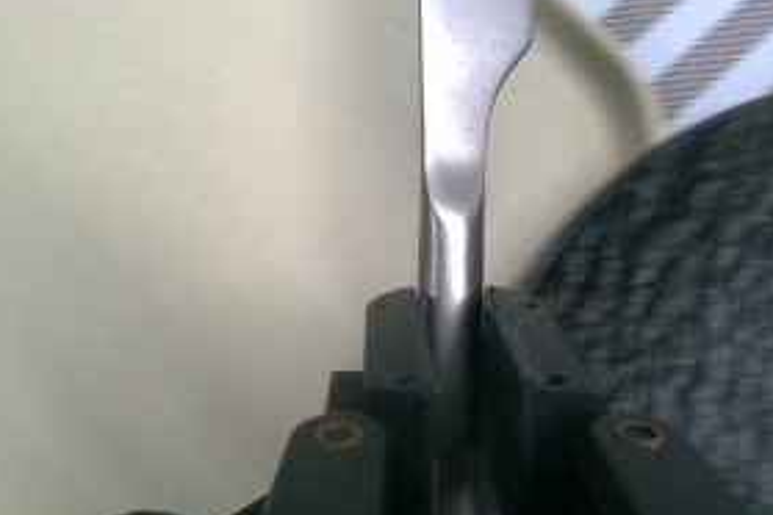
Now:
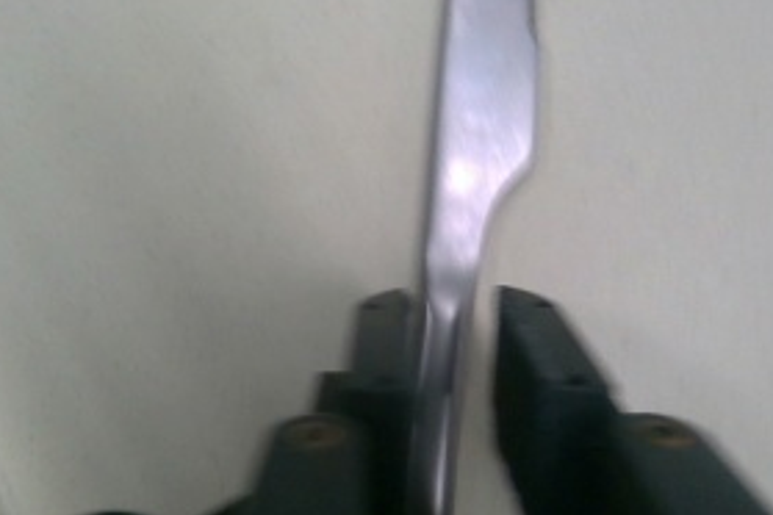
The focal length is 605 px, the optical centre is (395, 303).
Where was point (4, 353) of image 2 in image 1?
out of view
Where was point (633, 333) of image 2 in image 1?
[153, 278]
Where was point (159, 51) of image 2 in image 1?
out of view
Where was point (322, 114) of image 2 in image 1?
out of view
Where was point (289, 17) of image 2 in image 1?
out of view
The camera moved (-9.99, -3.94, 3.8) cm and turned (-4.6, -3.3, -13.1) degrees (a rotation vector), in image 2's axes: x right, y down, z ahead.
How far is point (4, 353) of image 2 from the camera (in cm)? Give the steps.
Match in image 1: out of view, so can't triangulate
Depth by eye ≈ 13.4 cm
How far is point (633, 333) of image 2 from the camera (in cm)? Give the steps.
Match in image 1: (153, 278)
Lens distortion: small
Corrected for the turn = (153, 278) rotated by (4.6, 3.3, 13.1) degrees = (207, 181)
Parallax in x = 207 − 633 = -426 px
Pixels from centre = 207 − 395 = -188 px
Depth = (focal length × move right − pixels from centre × move ahead) ÷ parallax = (605 × (-9.99) − (-188) × 3.8) ÷ (-426) = (-6043.95 − (-714.4)) ÷ (-426) = -5329.55 ÷ (-426) = 12.5 cm
